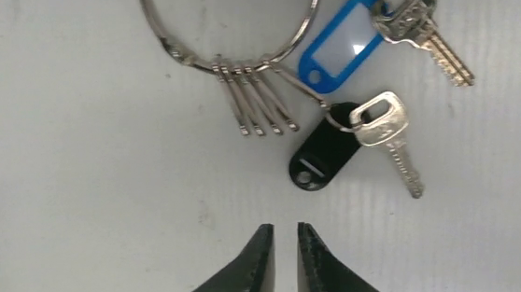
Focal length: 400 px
### From this vantage point, how far off is the black tag seen at x=323, y=159? A rough figure will do.
192 millimetres

### What is the length of the blue tag seen at x=343, y=44 at its widest or tallest, whichever is longer? A rough figure will do.
40 millimetres

### What's the blue tag seen at x=343, y=44's width? A rough figure will do.
23 millimetres

### how far away is the blue tag seen at x=343, y=44 from the camera in this shot
A rough figure will do.
175 millimetres

